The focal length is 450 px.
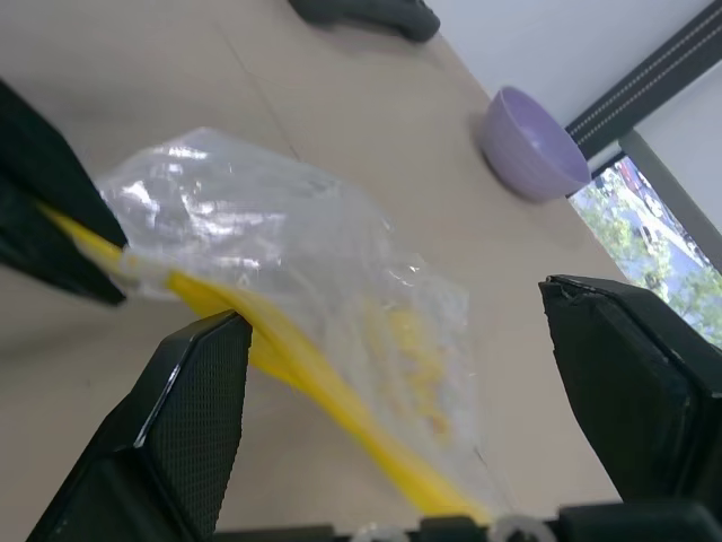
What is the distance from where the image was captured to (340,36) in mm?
424

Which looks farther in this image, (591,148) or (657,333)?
(591,148)

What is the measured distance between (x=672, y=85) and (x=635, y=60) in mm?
76

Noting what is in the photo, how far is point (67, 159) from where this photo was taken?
0.343 ft

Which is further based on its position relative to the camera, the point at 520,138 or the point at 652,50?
the point at 652,50

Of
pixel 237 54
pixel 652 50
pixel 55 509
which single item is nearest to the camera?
pixel 55 509

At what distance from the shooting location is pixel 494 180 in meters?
0.472

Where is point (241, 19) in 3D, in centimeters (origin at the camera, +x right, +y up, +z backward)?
(-8.7, 19.2, -33.9)

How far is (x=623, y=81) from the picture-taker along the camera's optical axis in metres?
0.802

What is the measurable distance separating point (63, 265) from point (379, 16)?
1.472ft

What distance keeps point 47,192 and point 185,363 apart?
63mm

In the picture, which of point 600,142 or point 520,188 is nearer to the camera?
point 520,188

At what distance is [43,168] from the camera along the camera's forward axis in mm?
101

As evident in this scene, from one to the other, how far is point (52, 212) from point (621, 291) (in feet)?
0.398

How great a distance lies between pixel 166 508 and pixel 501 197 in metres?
0.447

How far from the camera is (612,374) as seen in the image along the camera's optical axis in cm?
7.2

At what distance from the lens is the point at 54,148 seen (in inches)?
3.99

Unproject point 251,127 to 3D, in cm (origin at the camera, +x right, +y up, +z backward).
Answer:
(-6.6, 9.0, -28.0)

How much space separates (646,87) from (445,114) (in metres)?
0.535

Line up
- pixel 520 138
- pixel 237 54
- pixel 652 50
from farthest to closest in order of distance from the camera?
pixel 652 50 > pixel 520 138 > pixel 237 54

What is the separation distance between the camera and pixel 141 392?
0.217ft

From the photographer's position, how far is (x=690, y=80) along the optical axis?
29.38 inches

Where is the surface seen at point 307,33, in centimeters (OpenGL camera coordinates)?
(-4.3, 20.8, -38.8)
